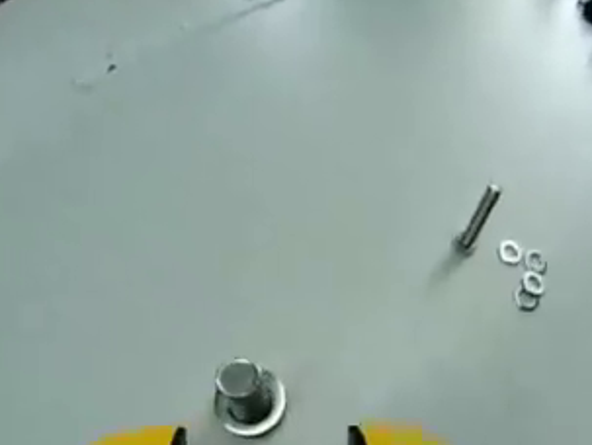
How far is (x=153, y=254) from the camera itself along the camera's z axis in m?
0.262

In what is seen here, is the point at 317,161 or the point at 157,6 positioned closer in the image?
the point at 317,161

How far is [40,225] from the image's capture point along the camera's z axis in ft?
0.909

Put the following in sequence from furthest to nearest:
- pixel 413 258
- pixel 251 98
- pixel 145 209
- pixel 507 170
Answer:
1. pixel 251 98
2. pixel 507 170
3. pixel 145 209
4. pixel 413 258

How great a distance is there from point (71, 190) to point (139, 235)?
0.280 ft

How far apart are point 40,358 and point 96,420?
0.060 meters

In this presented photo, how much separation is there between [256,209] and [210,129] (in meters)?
0.096

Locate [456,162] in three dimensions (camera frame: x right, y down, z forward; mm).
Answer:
(129, -49, 313)

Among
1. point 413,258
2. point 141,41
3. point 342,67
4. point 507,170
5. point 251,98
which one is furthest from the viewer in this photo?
point 141,41

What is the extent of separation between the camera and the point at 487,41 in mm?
448

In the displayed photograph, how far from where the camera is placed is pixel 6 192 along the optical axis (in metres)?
0.300

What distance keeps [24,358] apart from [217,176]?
189mm

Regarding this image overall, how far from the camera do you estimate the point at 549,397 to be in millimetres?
202

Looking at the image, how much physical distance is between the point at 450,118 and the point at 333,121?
0.358ft

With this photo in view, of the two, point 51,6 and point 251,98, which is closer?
point 251,98

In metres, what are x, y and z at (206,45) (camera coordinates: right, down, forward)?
(-0.096, -0.198, 0.424)

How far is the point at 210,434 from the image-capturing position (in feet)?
0.639

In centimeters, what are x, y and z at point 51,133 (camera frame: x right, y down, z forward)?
(-23.4, -9.0, 34.4)

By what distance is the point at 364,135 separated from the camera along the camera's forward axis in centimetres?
33.0

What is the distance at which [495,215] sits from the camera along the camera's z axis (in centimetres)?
28.3

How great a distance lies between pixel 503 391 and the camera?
0.677ft

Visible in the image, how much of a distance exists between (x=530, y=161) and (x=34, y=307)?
1.338ft
